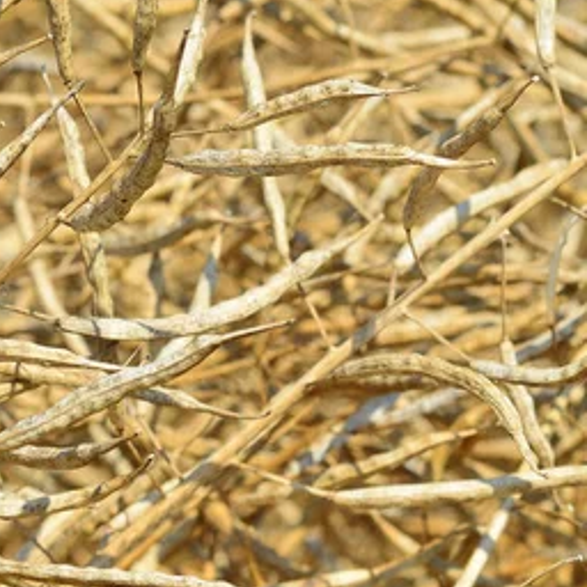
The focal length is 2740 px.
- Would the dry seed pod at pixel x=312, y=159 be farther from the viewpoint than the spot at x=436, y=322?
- no
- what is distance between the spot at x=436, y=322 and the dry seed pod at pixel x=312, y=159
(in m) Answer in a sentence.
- The distance of the spot at x=436, y=322 from the dry seed pod at pixel x=312, y=159 is about 0.16 m.
